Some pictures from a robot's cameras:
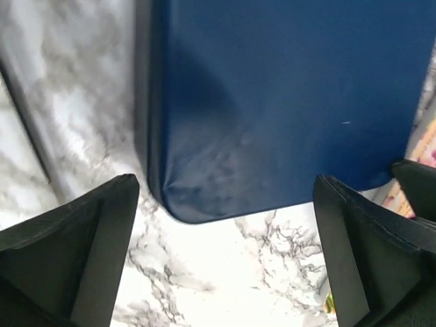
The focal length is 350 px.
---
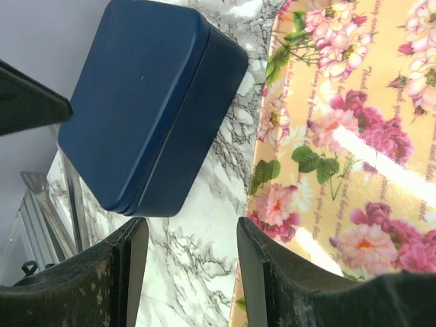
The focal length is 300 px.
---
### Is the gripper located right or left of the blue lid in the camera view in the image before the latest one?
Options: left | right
left

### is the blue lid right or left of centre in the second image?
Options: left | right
left

